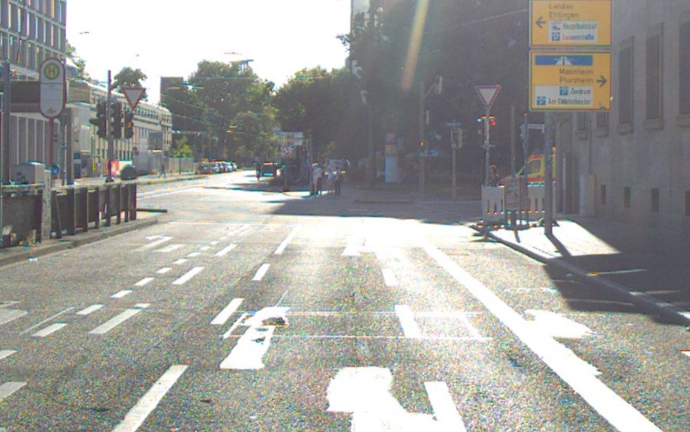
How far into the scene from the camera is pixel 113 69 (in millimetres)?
42939

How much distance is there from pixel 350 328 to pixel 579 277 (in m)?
7.54

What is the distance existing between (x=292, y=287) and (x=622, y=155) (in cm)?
2128

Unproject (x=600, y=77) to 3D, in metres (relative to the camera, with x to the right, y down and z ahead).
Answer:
(6.15, -3.17, 31.72)

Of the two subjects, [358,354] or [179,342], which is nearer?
[358,354]

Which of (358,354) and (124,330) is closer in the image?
(358,354)

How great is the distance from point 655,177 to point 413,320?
796 inches

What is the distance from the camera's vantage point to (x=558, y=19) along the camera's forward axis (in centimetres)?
3173

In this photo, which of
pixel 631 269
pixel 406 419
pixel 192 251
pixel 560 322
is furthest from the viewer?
pixel 192 251

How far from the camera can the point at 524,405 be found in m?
8.81

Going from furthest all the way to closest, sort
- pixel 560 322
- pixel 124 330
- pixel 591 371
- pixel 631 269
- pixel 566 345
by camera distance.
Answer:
pixel 631 269, pixel 560 322, pixel 124 330, pixel 566 345, pixel 591 371

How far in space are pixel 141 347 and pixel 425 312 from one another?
4.02 meters

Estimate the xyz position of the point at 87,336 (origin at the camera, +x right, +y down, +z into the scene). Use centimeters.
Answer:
(-233, 103, 1215)

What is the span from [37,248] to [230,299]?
8400 millimetres

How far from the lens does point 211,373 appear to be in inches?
397

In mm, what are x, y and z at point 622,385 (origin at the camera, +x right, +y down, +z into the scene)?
(2029, 1176, 9679)

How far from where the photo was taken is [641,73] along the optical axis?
1349 inches

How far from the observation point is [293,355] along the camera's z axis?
10987mm

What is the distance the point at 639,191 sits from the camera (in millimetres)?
34839

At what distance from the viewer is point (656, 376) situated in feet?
33.2

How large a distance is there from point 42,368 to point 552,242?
17599mm

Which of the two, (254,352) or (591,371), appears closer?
(591,371)

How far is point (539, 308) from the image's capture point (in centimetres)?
1502
